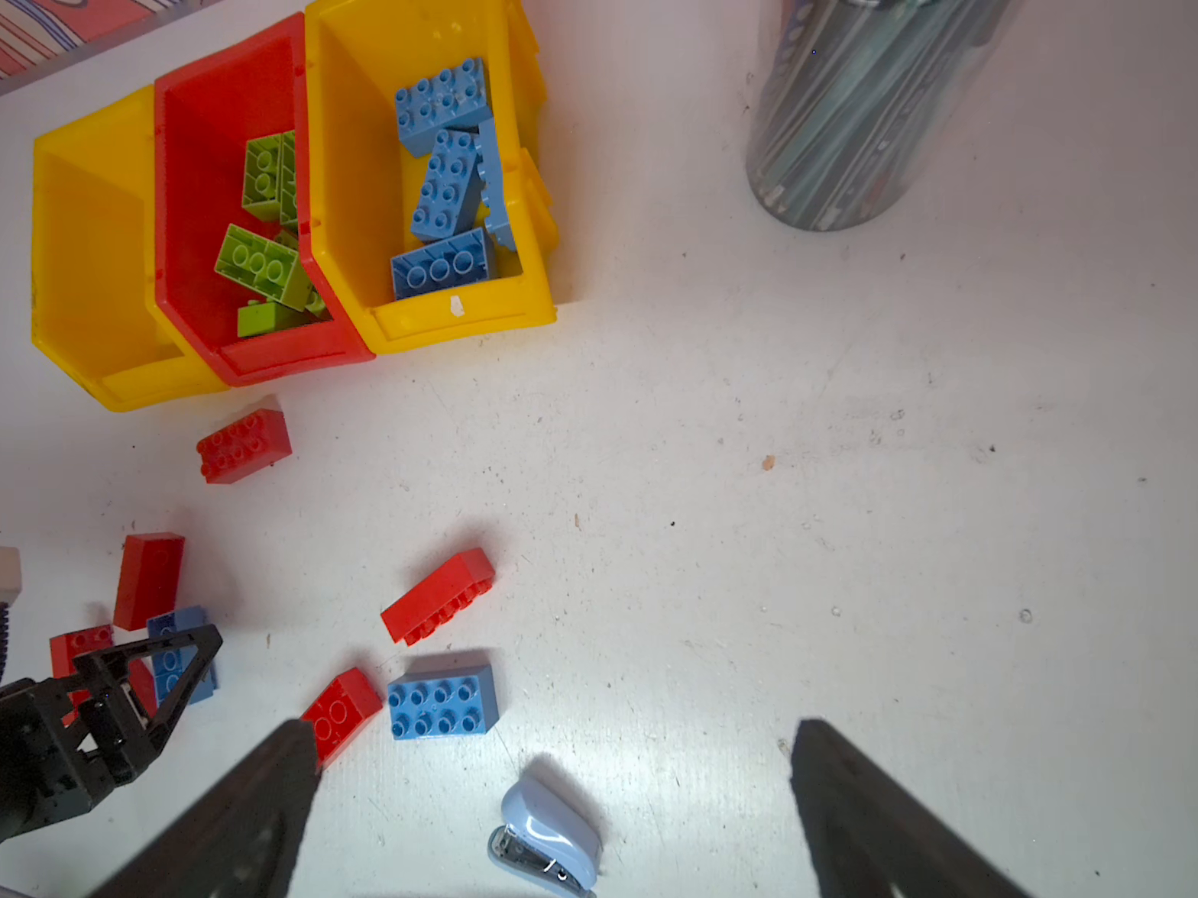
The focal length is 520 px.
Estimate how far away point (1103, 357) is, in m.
0.23
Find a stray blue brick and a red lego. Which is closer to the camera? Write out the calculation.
Stray blue brick: pixel (441, 704), depth ~ 30.1 cm
Red lego: pixel (252, 444), depth ~ 36.1 cm
Compare the depths: 30.1 < 36.1
Closer to the camera: stray blue brick
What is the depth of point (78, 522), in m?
0.45
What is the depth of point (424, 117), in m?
0.33
